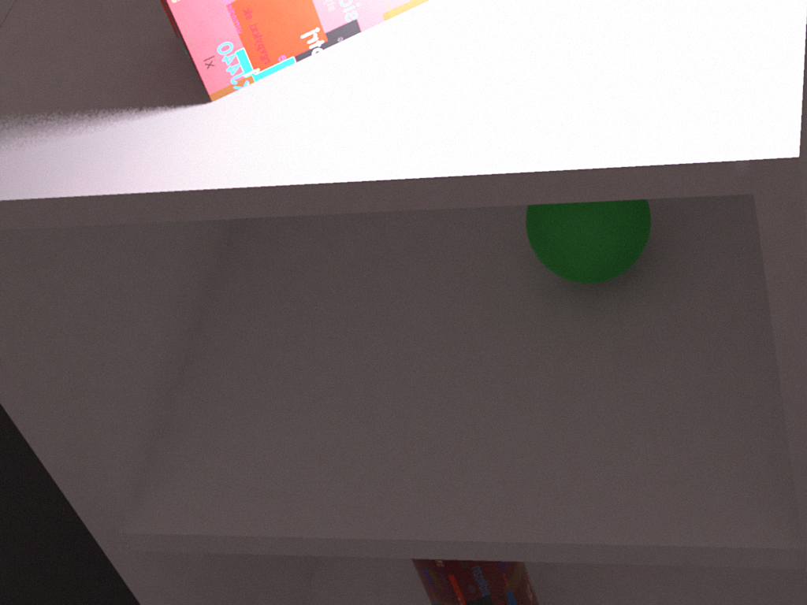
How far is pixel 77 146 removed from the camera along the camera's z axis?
0.554 m

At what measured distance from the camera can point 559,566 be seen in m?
0.874

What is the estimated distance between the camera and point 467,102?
514 millimetres

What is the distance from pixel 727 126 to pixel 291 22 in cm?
15.8

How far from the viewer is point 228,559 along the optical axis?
2.644ft

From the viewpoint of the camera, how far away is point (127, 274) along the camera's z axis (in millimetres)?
713

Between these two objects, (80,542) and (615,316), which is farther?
(80,542)

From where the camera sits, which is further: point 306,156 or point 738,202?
point 738,202

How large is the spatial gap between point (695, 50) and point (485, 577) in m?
0.356

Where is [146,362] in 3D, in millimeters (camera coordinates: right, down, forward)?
(-119, 28, 729)

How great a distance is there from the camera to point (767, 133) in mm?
467

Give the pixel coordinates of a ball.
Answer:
(589, 237)

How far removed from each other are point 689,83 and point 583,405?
221mm

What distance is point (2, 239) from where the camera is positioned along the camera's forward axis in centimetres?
61.9

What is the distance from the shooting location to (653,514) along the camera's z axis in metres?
0.634

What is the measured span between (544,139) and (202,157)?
0.388 ft

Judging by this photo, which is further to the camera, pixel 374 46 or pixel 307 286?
pixel 307 286

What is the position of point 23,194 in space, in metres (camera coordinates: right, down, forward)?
(-0.131, -0.037, 0.543)
